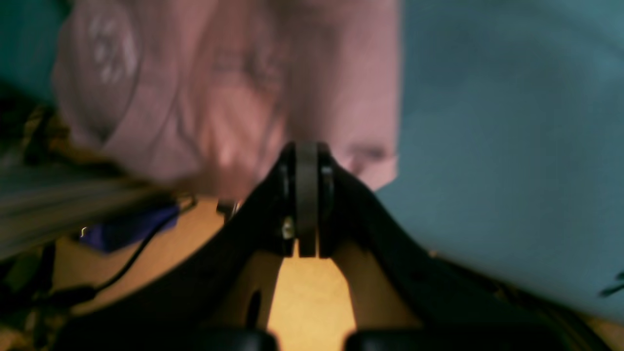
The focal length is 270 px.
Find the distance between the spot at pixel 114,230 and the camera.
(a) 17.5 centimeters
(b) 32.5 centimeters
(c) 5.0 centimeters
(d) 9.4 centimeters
b
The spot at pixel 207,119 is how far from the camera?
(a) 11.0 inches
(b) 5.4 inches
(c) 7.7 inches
c
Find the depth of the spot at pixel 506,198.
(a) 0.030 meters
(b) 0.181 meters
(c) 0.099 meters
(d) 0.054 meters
b
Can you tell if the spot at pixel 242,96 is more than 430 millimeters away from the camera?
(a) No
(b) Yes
a
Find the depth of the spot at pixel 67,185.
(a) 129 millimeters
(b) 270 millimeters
b
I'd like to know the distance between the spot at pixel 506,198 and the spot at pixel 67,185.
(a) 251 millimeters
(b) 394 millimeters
b
